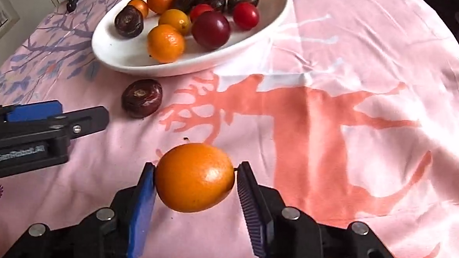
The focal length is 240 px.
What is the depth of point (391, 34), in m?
0.200
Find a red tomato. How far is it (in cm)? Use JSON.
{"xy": [246, 16], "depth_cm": 24.1}
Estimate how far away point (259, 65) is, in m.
0.225
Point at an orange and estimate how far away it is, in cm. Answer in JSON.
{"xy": [194, 176], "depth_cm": 10.4}
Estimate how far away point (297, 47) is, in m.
0.227
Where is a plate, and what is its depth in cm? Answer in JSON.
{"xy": [119, 53], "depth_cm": 28.0}
